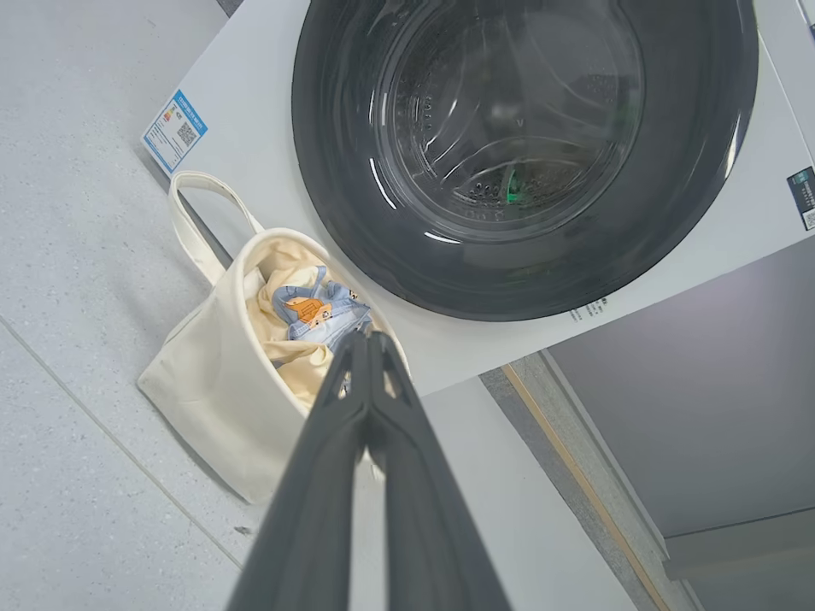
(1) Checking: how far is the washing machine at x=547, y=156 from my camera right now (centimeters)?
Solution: ~50.5 centimeters
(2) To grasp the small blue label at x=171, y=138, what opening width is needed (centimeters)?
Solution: ~7.0 centimeters
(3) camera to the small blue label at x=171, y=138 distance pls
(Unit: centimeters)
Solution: ~63.3 centimeters
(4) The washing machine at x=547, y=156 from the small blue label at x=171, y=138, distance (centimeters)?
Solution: ~54.3 centimeters
